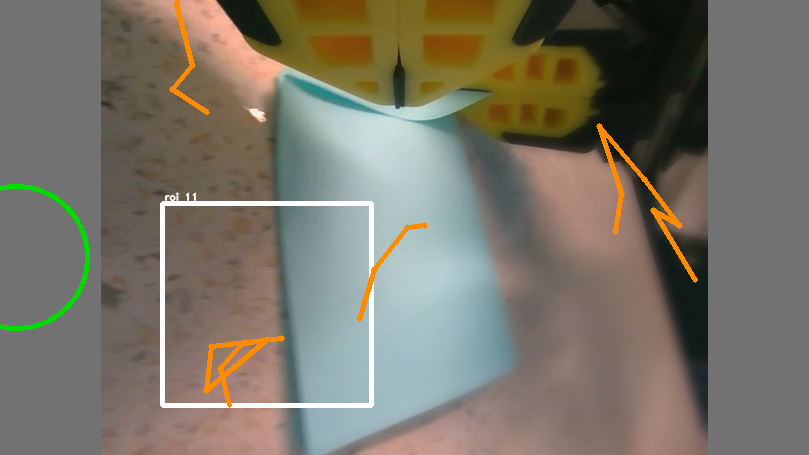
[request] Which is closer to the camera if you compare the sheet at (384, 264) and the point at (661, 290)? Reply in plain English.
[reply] Looks like the sheet at (384, 264).
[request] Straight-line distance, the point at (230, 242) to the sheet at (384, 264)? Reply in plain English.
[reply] Estimated: 1.9 inches.
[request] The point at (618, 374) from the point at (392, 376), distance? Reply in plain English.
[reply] About 10.0 inches.
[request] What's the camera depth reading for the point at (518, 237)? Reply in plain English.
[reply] It's 7.8 inches away.
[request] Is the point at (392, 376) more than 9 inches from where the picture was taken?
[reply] no
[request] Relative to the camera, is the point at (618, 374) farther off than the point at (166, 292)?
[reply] yes
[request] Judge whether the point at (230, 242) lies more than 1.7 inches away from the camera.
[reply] yes
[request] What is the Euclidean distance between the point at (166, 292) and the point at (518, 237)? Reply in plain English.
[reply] Approximately 6.6 inches.
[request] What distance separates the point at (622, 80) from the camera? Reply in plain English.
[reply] It's about 5.4 inches away.
